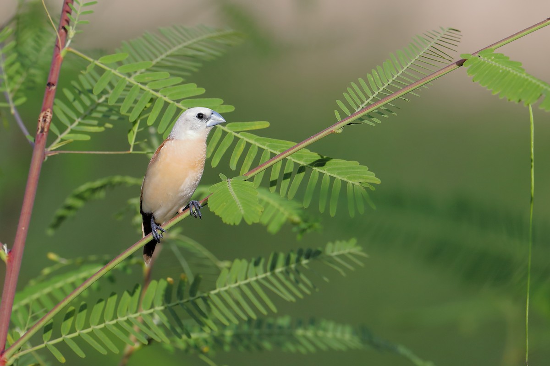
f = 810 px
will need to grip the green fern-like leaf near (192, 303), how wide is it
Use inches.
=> 1.4 inches.
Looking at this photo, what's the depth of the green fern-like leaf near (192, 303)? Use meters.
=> 0.540 meters.
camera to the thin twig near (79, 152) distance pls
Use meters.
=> 0.502 meters.
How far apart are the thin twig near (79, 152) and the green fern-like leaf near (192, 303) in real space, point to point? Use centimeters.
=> 12.5 centimeters.
